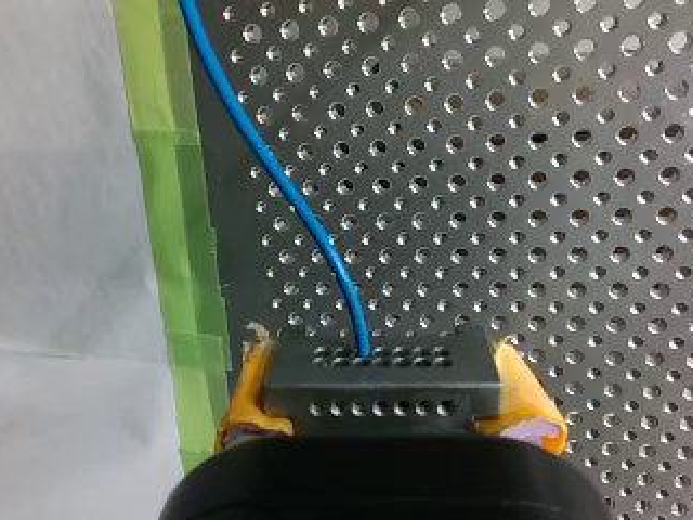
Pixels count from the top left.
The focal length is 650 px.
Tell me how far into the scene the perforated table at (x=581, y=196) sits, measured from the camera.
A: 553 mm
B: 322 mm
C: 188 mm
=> B: 322 mm
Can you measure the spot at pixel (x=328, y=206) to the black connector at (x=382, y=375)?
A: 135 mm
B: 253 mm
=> B: 253 mm
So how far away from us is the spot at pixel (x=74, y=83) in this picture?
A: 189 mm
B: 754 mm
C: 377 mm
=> C: 377 mm
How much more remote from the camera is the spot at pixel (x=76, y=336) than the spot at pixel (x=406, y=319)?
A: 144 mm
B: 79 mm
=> B: 79 mm
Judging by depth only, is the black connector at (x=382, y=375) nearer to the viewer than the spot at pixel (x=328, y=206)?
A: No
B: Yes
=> B: Yes
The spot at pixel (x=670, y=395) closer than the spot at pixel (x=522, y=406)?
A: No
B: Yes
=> A: No
